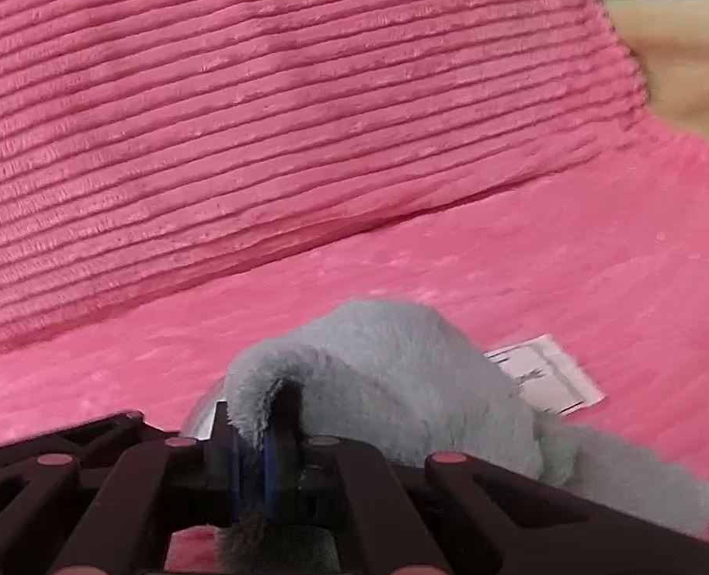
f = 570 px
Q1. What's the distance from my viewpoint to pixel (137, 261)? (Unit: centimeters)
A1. 43.7 cm

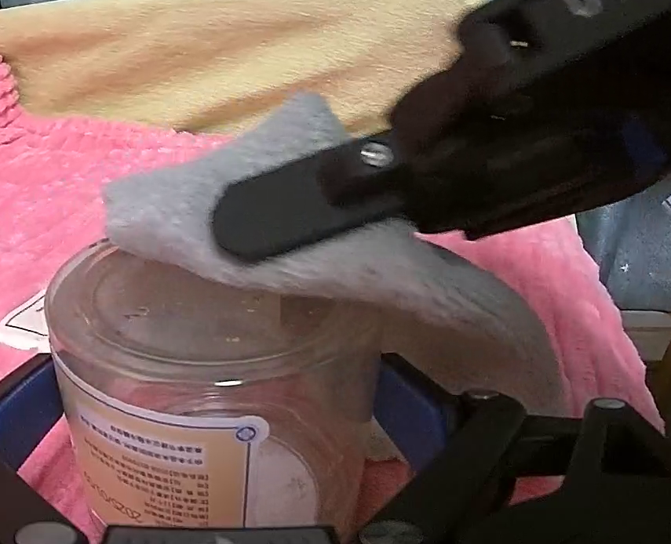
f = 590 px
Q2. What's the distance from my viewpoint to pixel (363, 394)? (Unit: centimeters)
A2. 12.6 cm

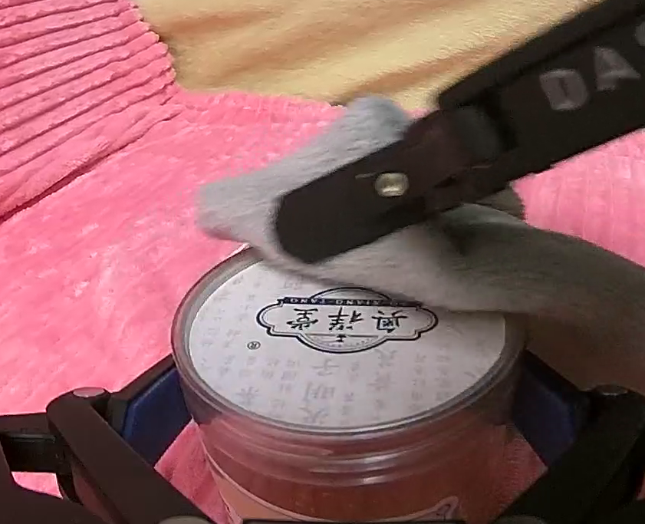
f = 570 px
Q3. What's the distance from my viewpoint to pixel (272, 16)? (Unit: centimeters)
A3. 55.3 cm

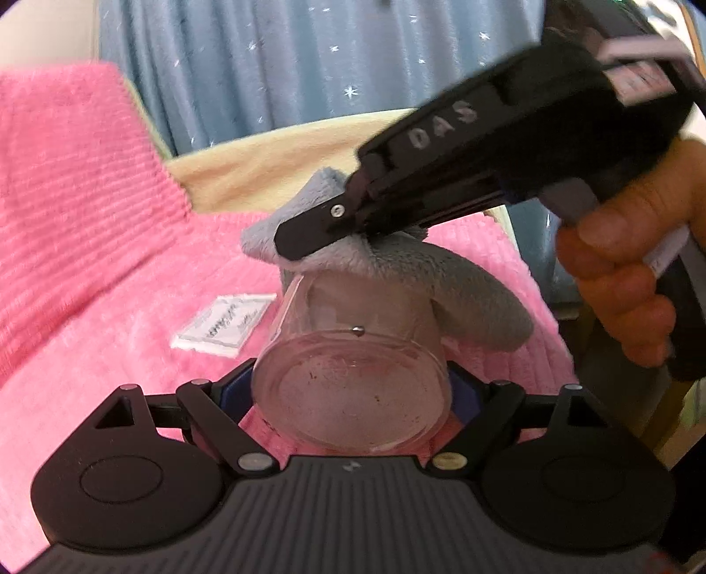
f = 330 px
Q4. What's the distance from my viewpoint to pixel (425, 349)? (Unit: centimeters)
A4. 11.3 cm

